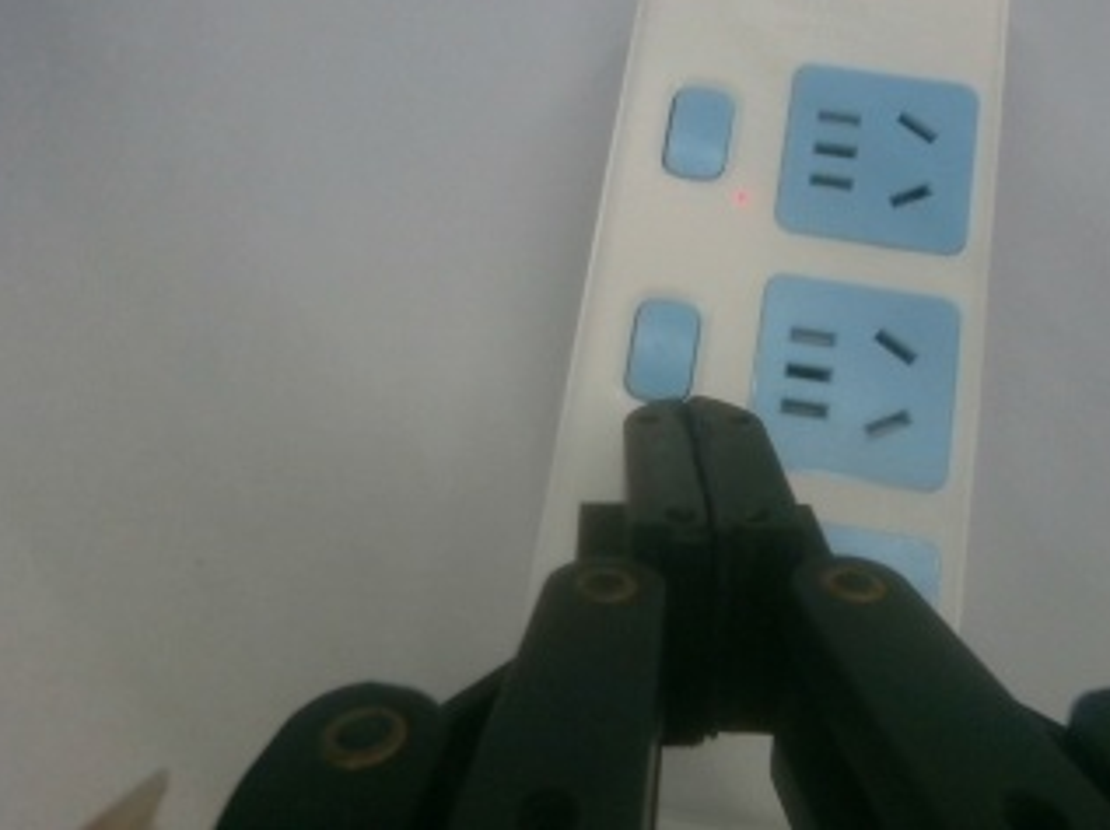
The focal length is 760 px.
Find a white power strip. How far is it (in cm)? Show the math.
Position in the image: (793, 260)
Endpoints: (594, 264), (980, 306)
Span in pixels = √((980 - 594)² + (306 - 264)²) = 388 px
Real span ≈ 6.9 cm
Distance from the camera = focal length · real span / span in pixels = 760 · 6.9 / 388 = 13.5 cm
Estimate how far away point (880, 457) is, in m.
0.129
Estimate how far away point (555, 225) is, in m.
0.169
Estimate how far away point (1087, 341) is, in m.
0.163
